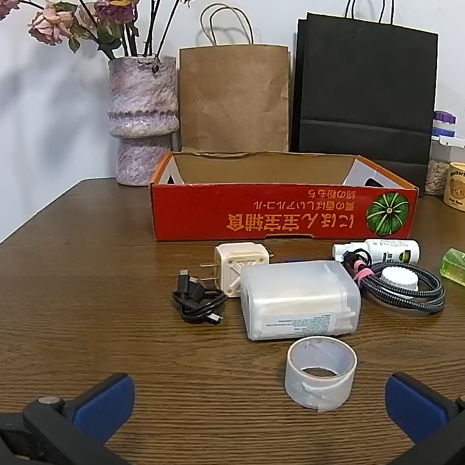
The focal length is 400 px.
**would the white tape roll at (322, 394) be more than 2 cm across
(yes/no)**
yes

**The white tape roll at (322, 394) — depth?**
22.8 cm

**Where along the depth axis is the red cardboard box, counting from the camera?**
44.1 cm

